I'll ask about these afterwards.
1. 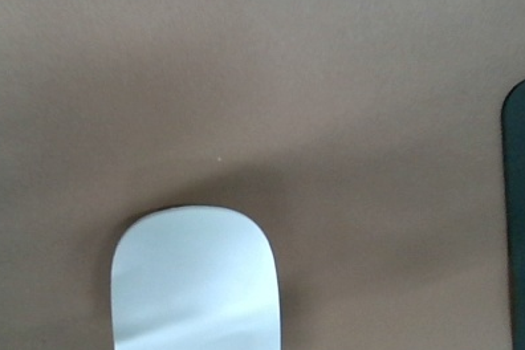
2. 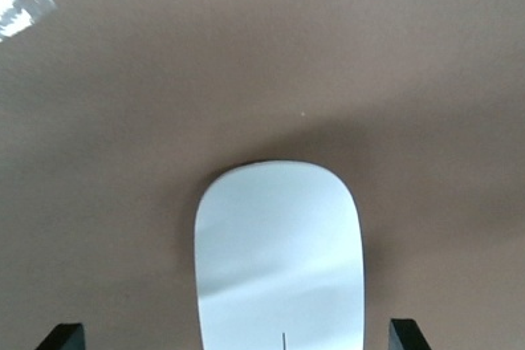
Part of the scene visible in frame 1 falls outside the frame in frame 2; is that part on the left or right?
Right.
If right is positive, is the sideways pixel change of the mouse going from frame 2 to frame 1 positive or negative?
Negative.
